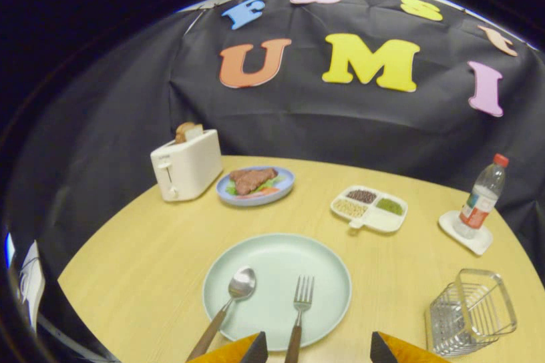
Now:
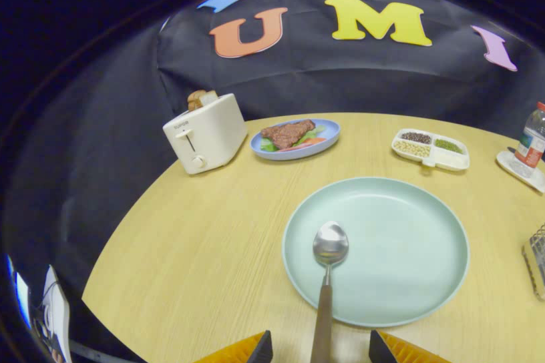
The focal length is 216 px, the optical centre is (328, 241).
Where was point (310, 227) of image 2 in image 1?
[232, 268]
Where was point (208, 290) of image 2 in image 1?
[153, 300]
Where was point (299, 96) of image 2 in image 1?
[279, 139]
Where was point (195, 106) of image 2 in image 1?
[180, 139]
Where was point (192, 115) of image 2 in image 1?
[175, 149]
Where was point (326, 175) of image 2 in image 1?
[264, 225]
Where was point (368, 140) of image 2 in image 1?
[317, 194]
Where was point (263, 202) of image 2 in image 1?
[209, 241]
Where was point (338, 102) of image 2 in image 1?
[312, 149]
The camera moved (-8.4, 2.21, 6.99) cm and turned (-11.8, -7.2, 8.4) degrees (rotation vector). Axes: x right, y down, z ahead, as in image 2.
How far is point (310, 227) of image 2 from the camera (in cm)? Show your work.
In image 1: (232, 268)
Lens distortion: too large to triangulate
Depth by eye ~ 26.0 cm
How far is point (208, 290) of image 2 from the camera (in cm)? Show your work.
In image 1: (153, 300)
Lens distortion: too large to triangulate
Depth by eye ~ 22.1 cm
